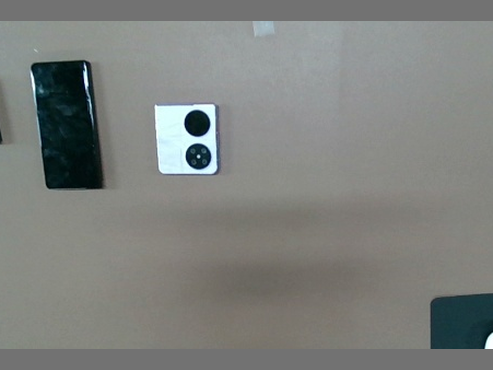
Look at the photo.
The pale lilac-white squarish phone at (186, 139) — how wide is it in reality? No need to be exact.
approx. 8 cm
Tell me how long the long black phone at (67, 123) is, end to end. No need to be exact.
approx. 16 cm
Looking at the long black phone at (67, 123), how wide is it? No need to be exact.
approx. 8 cm
